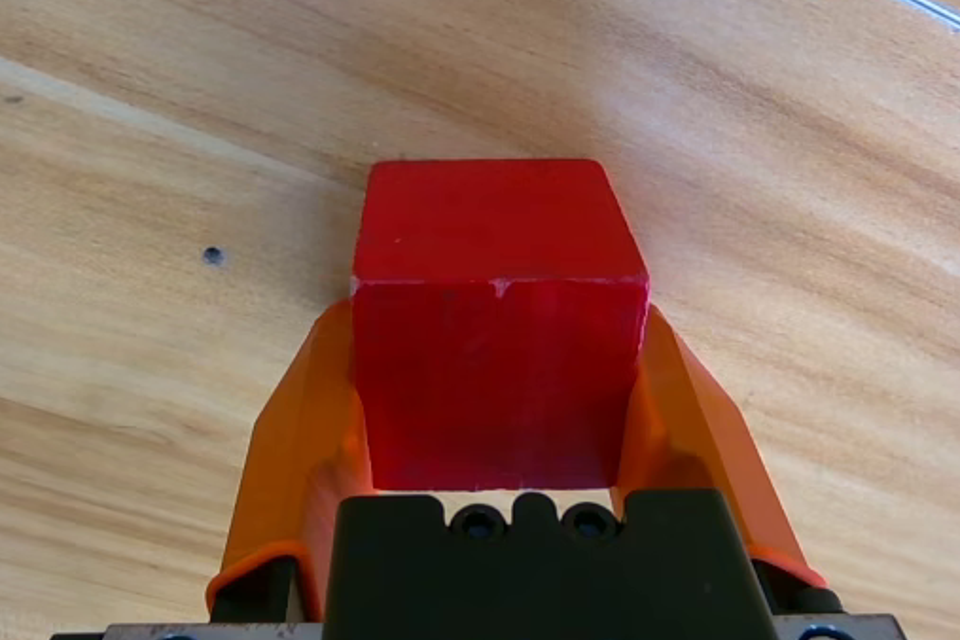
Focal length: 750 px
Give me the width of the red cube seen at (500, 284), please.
About 4.0 cm across.
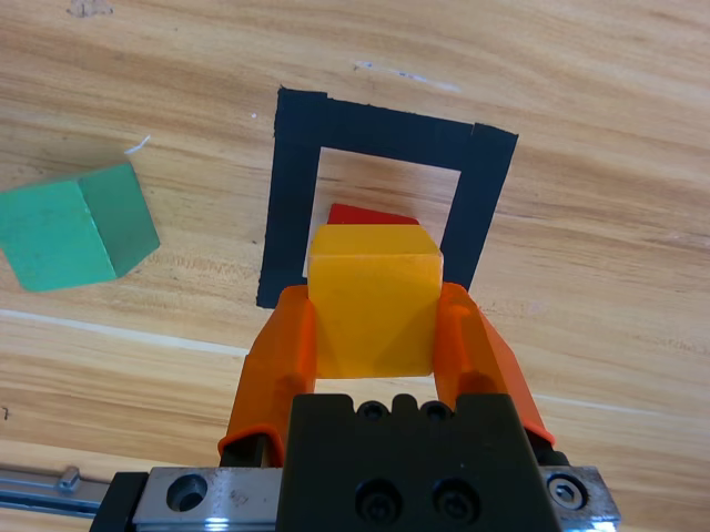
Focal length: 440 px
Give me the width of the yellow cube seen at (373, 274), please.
About 3.7 cm across.
